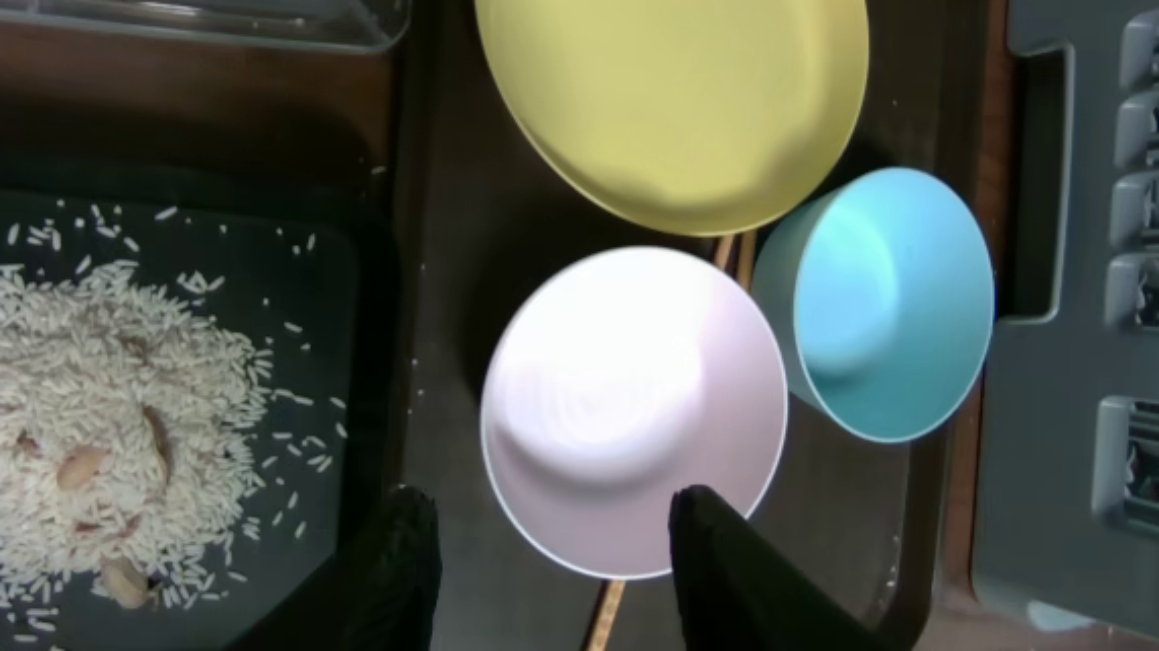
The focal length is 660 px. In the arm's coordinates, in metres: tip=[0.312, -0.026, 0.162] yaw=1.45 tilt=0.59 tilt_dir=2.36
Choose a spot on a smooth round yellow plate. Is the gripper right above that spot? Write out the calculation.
Smooth round yellow plate: pixel (676, 29)
Going straight down, the gripper lands at: (385, 377)
Error right in the picture ≈ 0.125 m
Error up in the picture ≈ 0.147 m
Picture right, in the arm's axes = (cos(yaw), sin(yaw)) = (cos(1.45), sin(1.45)) = (0.121, 0.993)
Picture up, in the arm's axes = (-sin(yaw), cos(yaw)) = (-0.993, 0.121)
Move = error right × picture right + error up × picture up = 0.125 × (0.121, 0.993) + 0.147 × (-0.993, 0.121) = (-0.131, 0.142) m
New position = tip + move = (0.312, -0.026) + (-0.131, 0.142) = (0.181, 0.116) m
Length of the move = √((-0.131)² + 0.142²) = 0.193 m
Lined up (within 0.02 m)? 0.193 ≥ 0.02, so no
